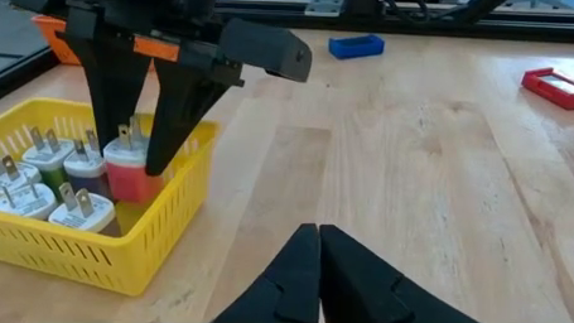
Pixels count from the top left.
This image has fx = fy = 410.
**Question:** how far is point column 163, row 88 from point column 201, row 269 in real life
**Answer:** 105 mm.

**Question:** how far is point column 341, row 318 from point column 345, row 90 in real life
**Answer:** 370 mm.

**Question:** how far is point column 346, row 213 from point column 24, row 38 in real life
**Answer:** 3559 mm.

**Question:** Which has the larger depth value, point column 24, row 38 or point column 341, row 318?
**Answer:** Point column 24, row 38.

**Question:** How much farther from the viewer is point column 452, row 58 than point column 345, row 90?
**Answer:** 71 mm.

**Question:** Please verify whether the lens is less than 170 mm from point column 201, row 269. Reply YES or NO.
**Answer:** NO.

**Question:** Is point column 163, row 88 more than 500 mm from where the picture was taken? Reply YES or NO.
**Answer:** NO.

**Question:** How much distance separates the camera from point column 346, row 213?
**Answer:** 276 mm.

